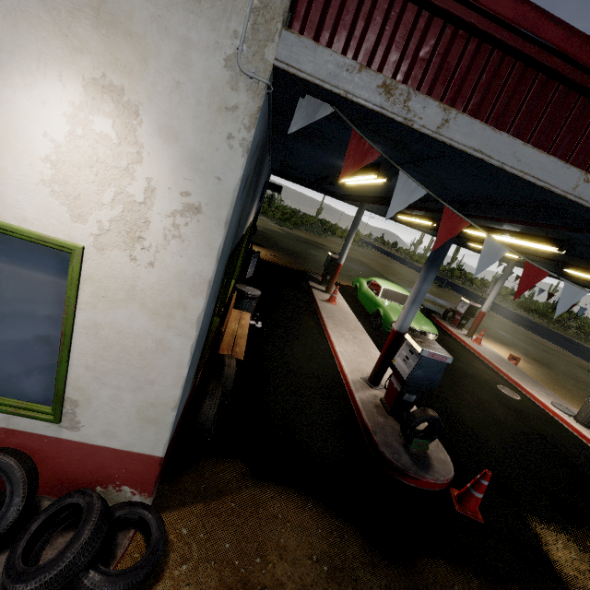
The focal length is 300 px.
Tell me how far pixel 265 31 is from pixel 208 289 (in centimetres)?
165

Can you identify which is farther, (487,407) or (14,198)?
(487,407)

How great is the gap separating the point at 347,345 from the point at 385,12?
7093mm

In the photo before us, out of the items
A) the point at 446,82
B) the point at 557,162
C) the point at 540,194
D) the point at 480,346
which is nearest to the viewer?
the point at 446,82

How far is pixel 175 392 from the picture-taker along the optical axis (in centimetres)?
250

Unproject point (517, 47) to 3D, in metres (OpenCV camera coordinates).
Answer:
(1.36, -1.51, 1.80)

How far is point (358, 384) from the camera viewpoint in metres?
6.32

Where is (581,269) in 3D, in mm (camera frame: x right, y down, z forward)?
(8134, -720, 8383)

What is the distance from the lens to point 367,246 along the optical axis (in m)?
53.9

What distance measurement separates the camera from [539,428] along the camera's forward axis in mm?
7914

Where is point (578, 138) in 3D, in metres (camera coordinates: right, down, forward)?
(2.00, -1.10, 2.08)

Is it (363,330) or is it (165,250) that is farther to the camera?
(363,330)

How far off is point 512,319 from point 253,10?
30.8 metres

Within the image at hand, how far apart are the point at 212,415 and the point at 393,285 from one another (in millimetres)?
10001

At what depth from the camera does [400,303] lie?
11.4 metres

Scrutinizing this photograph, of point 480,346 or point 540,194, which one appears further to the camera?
point 480,346

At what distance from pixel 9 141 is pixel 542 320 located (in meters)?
44.2

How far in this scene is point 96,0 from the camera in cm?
162

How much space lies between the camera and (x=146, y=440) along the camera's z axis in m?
2.64

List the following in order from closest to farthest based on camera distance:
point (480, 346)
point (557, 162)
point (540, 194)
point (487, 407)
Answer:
point (557, 162) < point (540, 194) < point (487, 407) < point (480, 346)

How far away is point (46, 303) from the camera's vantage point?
7.26 ft

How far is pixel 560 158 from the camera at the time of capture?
2117mm

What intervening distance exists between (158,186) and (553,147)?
2.76m
